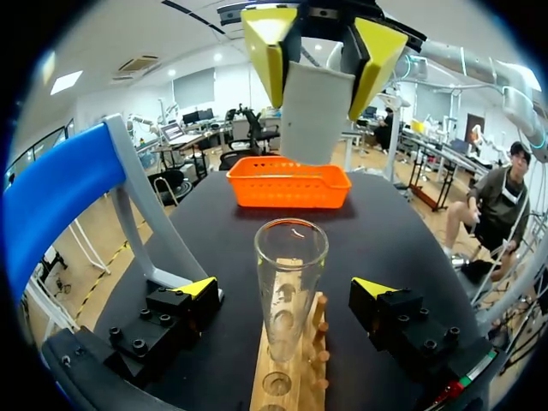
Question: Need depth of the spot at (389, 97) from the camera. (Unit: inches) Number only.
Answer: 61.5

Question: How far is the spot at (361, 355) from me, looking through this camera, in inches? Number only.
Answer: 6.4

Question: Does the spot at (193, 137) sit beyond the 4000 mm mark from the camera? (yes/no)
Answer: No.

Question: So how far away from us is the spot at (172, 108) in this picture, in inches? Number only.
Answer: 95.1

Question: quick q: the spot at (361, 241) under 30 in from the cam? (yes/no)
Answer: Yes.

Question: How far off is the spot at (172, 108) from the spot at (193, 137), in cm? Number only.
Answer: 158.6

